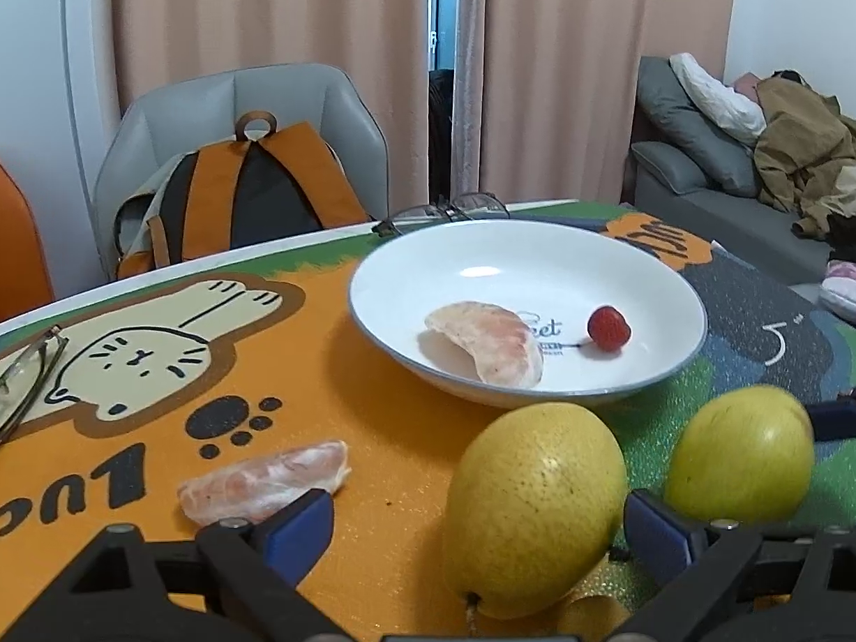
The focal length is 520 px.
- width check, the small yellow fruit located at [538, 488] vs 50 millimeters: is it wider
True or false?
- true
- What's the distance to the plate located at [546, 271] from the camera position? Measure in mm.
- 356 millimeters
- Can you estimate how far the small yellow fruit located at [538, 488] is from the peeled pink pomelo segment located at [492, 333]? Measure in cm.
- 12.2 centimeters
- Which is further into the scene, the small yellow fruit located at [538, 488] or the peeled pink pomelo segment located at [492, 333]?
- the peeled pink pomelo segment
